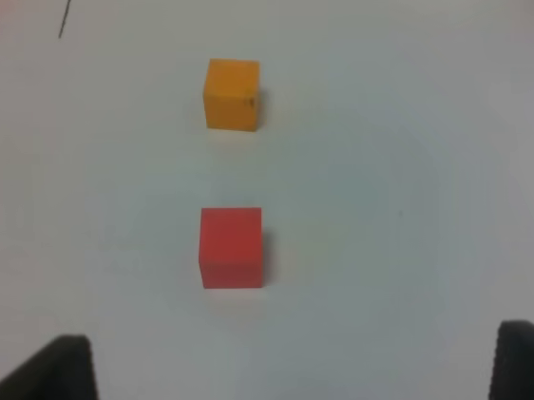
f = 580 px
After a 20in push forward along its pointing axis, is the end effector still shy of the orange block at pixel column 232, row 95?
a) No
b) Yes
a) No
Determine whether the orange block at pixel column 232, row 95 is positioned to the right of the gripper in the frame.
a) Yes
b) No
b) No
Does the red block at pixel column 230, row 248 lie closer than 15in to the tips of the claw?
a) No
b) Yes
b) Yes
